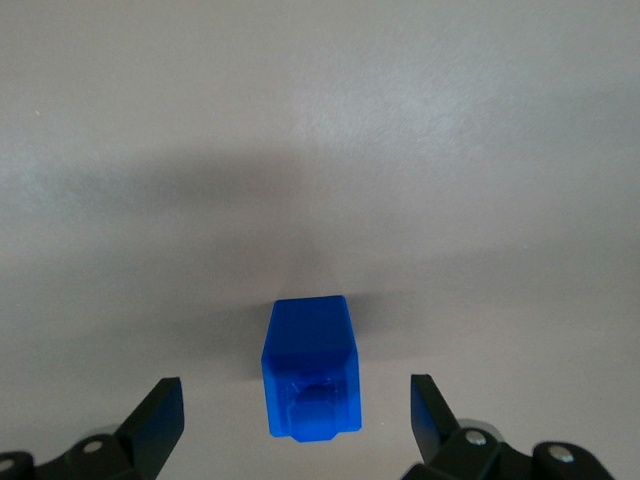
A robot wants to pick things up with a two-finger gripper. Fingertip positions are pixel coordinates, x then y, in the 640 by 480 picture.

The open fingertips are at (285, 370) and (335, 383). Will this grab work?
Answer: No

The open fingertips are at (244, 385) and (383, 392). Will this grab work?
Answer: Yes

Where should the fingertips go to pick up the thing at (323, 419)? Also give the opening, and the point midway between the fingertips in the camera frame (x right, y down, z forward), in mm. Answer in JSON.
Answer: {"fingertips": [[249, 380], [376, 366]], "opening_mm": 68, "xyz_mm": [-6, 70, 202]}

